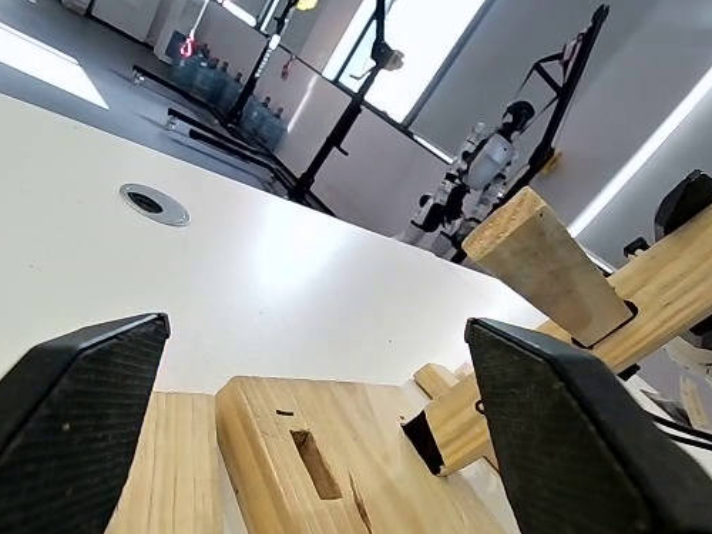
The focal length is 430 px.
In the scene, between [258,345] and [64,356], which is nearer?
[64,356]

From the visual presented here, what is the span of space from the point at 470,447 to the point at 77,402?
0.729 feet

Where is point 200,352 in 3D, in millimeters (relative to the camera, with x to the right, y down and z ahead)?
(-92, 51, 248)

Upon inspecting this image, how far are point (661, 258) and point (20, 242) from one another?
32.9 centimetres

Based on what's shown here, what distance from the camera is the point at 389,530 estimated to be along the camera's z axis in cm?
18.4

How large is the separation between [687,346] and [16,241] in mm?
405

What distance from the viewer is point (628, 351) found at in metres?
0.21

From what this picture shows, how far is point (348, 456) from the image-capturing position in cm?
20.7

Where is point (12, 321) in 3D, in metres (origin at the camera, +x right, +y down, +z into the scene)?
(-0.158, 0.025, 0.188)

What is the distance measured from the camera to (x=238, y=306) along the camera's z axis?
31.4 centimetres

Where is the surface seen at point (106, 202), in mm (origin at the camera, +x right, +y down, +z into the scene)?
(-190, -49, 321)

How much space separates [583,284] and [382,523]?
0.14 metres

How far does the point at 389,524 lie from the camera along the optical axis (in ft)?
0.61

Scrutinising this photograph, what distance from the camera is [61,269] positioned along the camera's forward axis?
23.5 centimetres

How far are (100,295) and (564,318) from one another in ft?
0.79

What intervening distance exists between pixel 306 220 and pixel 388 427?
0.40m

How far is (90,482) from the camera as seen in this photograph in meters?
0.06

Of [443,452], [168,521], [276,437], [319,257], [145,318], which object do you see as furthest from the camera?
[319,257]

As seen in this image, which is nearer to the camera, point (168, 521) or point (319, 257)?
point (168, 521)

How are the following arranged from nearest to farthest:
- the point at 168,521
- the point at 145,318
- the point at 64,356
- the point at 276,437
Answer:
the point at 64,356 → the point at 145,318 → the point at 168,521 → the point at 276,437

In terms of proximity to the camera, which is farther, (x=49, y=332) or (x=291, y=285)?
(x=291, y=285)

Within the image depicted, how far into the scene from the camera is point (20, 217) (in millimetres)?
250

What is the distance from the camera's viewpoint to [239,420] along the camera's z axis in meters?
0.19
